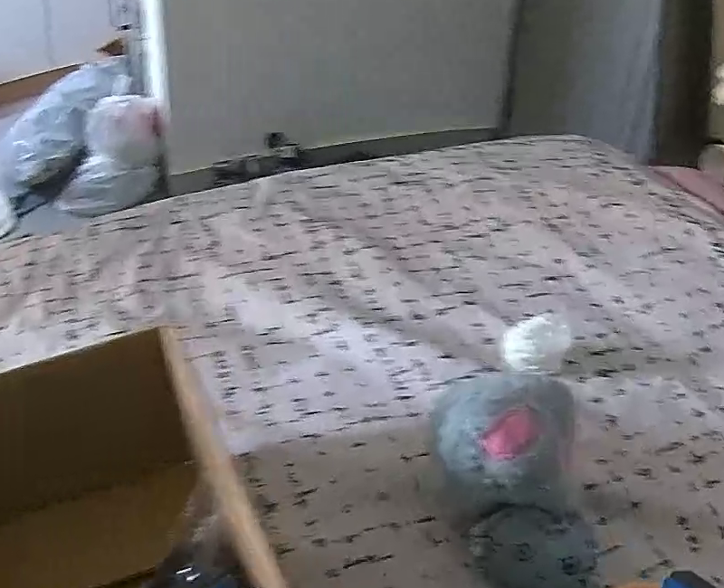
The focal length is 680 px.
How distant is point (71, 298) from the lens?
0.538 metres

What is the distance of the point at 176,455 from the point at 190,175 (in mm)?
1367

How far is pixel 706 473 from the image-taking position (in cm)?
37.6

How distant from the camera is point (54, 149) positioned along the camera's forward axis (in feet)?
5.213

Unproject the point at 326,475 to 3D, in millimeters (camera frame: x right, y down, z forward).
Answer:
(-22, 104, 380)

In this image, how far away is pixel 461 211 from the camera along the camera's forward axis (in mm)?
646

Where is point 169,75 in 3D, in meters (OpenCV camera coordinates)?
(-0.456, -0.523, 1.494)

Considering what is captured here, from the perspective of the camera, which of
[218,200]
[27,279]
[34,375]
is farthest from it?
[218,200]

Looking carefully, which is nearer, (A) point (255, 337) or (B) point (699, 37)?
(A) point (255, 337)

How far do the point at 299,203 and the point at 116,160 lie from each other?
108.7cm

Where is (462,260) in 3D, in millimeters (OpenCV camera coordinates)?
(87, -30, 585)

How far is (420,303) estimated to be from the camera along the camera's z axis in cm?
52.9

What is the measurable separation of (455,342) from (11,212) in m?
1.499

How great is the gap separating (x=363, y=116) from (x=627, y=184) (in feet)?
3.768

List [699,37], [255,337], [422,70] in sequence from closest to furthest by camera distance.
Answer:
[255,337] → [699,37] → [422,70]

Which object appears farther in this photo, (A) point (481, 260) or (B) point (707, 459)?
(A) point (481, 260)

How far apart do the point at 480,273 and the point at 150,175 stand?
1258mm

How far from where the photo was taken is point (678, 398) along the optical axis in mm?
445

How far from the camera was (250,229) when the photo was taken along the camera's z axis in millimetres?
621

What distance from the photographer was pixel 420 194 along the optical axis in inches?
26.47

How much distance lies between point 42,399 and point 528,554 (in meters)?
0.264

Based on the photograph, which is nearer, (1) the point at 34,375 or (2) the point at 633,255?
(1) the point at 34,375

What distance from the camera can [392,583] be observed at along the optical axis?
31.8cm
